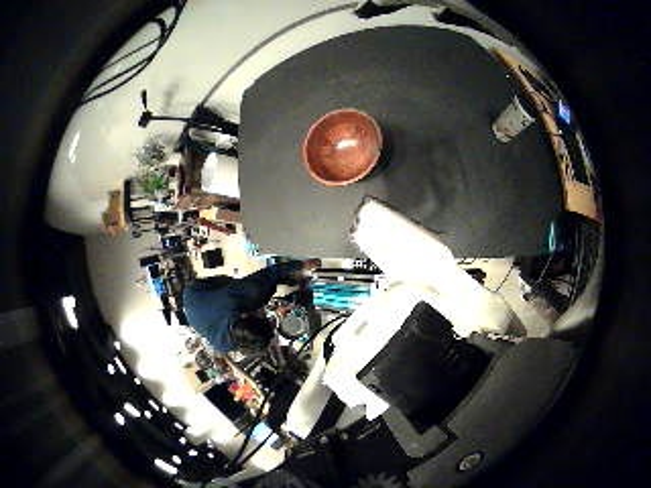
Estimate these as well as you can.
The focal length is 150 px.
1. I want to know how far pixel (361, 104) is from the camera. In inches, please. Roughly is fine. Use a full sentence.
The distance between the camera and pixel (361, 104) comes out to 14in.
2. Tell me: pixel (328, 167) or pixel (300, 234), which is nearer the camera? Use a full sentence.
Between pixel (328, 167) and pixel (300, 234), the one more in the foreground is pixel (328, 167).
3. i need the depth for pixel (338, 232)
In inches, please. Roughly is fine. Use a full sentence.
The depth of pixel (338, 232) is 17in.
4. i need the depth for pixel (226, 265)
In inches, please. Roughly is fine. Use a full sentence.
The camera is separated from pixel (226, 265) by 91in.
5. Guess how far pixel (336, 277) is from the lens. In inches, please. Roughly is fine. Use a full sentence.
From the viewpoint of this photo, pixel (336, 277) is 21in away.
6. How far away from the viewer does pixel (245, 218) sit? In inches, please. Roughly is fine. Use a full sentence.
The range from the camera to pixel (245, 218) is 24in.
